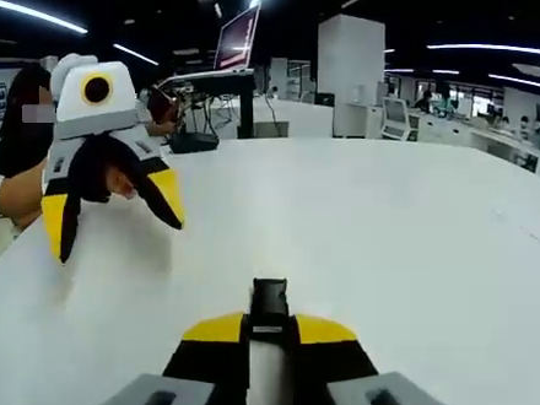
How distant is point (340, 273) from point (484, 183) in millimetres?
395

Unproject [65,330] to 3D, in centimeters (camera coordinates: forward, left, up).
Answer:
(10.3, 12.1, -7.6)

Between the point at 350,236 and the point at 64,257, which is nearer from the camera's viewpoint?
the point at 64,257

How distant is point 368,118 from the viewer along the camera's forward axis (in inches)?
143.48

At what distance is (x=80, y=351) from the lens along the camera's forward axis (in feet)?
0.307

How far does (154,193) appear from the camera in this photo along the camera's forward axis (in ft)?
0.535

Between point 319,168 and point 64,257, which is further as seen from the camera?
point 319,168

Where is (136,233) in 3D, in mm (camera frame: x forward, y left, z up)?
(209, 119, -28)

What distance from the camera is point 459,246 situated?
0.183 m

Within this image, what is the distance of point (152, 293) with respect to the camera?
144mm

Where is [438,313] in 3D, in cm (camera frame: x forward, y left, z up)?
(12.1, -10.2, -6.7)

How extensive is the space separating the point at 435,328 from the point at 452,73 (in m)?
6.328

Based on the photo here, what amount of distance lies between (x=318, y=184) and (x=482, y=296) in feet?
0.763

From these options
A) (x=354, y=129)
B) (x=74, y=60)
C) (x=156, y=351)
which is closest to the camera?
(x=156, y=351)

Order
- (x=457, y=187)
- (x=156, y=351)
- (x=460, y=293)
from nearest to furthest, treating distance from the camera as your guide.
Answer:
(x=156, y=351) → (x=460, y=293) → (x=457, y=187)

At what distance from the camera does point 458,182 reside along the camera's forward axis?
349 mm

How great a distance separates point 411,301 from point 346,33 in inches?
210.22

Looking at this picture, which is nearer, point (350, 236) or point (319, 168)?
point (350, 236)

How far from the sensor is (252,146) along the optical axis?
536 mm

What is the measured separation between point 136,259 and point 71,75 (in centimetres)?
16.2

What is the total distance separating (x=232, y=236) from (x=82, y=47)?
616.3 cm

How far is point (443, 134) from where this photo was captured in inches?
88.63

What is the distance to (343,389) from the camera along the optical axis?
2.08 inches
